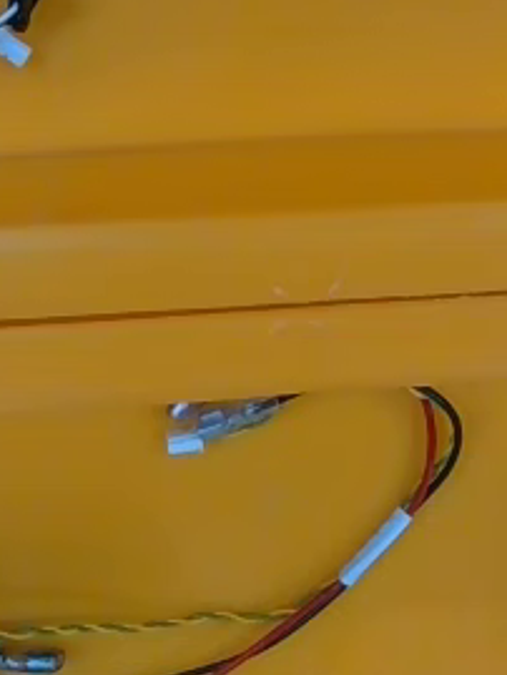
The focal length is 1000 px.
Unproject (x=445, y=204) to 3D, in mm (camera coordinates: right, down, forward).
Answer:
(31, -21, 157)

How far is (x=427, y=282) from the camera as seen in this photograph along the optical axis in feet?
0.52

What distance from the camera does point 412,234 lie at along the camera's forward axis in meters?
0.16

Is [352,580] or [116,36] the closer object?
[116,36]

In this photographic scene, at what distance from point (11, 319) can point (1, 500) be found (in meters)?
0.09

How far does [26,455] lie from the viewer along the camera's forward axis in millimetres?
241

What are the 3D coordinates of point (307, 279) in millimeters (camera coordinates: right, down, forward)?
(9, -9, 160)

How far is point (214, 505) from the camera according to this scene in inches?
9.56

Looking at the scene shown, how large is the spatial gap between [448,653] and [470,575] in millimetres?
23

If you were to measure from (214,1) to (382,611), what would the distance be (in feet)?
0.50

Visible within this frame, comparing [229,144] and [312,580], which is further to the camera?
[312,580]

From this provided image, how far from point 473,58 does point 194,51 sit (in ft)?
0.20

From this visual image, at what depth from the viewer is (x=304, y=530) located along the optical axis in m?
0.24

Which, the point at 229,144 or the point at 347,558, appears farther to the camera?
the point at 347,558

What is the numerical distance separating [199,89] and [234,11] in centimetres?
1.8

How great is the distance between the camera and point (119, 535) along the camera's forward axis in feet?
0.81

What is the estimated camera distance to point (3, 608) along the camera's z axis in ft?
0.83

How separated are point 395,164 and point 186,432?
82mm

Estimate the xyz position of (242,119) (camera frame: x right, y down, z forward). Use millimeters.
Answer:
(-2, -47, 215)

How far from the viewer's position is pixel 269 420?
9.24 inches

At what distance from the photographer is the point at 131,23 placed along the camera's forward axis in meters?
0.21
